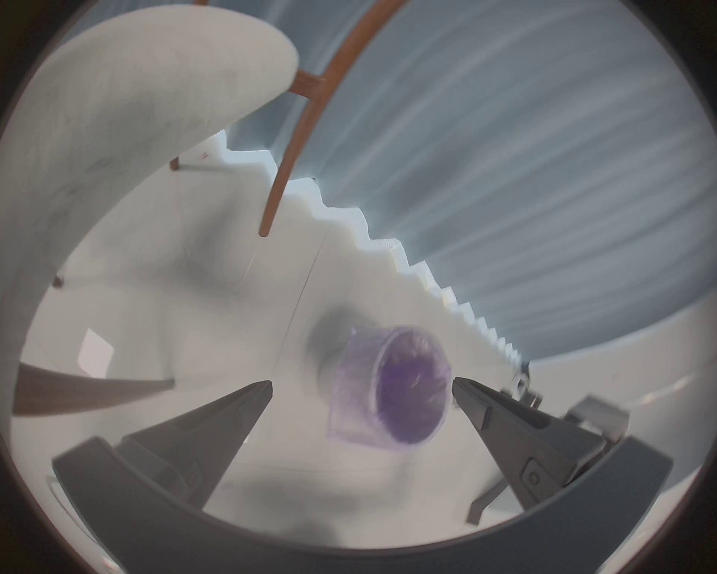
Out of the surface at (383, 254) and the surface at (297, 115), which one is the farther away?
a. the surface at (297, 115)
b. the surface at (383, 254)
b
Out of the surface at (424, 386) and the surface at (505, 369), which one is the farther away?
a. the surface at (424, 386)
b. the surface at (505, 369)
b
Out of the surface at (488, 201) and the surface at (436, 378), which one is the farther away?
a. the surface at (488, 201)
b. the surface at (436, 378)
a
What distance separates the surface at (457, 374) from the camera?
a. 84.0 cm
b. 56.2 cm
a
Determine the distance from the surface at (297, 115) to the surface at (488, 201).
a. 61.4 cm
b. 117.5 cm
a
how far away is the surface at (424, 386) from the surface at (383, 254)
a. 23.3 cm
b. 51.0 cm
b
